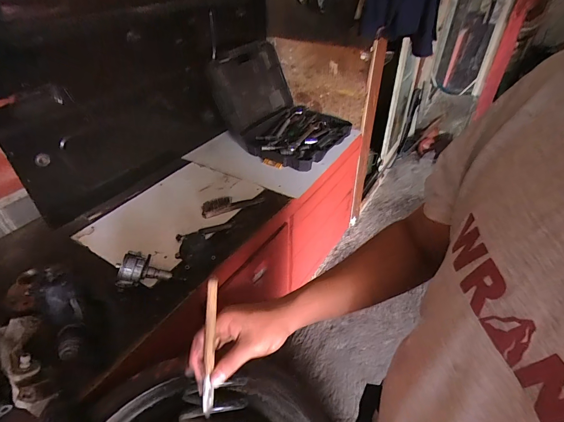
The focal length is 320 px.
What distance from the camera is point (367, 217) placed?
199.3 cm

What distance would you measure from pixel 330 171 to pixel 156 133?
73.5cm

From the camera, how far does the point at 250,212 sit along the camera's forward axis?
105.3cm

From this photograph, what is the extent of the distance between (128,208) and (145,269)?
326mm

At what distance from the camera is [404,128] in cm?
232.3

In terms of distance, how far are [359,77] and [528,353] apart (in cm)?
131.3

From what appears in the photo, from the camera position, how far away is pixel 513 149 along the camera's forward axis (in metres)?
0.240

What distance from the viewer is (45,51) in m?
0.820

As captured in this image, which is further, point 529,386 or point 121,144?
point 121,144

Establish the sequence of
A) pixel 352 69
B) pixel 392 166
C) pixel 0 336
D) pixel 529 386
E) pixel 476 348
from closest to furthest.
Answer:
pixel 529 386 < pixel 476 348 < pixel 0 336 < pixel 352 69 < pixel 392 166

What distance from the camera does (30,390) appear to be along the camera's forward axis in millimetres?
549

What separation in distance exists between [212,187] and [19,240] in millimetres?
591

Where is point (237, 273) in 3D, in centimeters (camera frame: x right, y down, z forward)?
(-13.7, 19.2, 97.0)

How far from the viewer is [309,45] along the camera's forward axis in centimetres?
137.5

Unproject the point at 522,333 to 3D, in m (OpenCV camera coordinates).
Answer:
(0.149, 0.076, 0.196)

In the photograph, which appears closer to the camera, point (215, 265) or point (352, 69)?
point (215, 265)

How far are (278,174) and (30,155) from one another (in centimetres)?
76.3

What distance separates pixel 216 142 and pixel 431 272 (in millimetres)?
1151

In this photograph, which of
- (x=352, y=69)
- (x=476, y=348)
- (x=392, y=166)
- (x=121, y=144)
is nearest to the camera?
(x=476, y=348)

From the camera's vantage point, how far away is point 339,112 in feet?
4.809

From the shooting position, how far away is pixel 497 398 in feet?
0.696

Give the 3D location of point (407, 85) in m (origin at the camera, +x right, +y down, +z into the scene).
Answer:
(0.872, -0.872, 2.188)

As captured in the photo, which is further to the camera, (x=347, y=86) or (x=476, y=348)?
(x=347, y=86)
